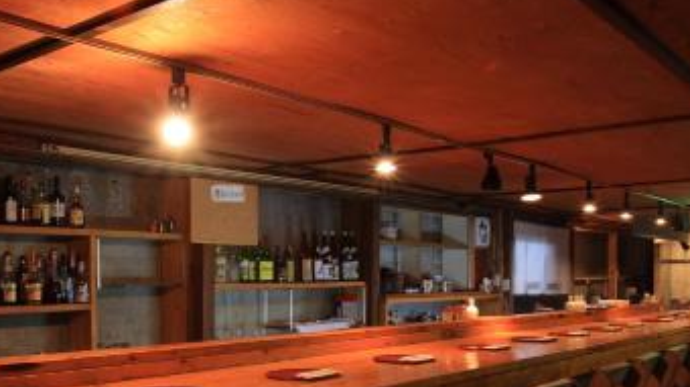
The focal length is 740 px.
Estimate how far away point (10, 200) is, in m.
4.062
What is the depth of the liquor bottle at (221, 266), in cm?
546.9
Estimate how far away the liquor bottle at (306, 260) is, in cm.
594.7
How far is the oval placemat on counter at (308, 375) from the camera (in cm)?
266.2
